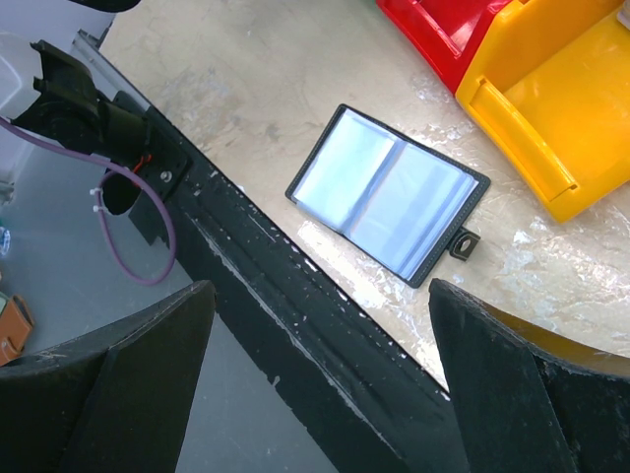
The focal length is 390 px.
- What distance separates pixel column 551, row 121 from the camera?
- Approx. 0.274 meters.
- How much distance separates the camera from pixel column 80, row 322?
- Approx. 0.521 meters.
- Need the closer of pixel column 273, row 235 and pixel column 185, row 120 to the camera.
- Pixel column 273, row 235.
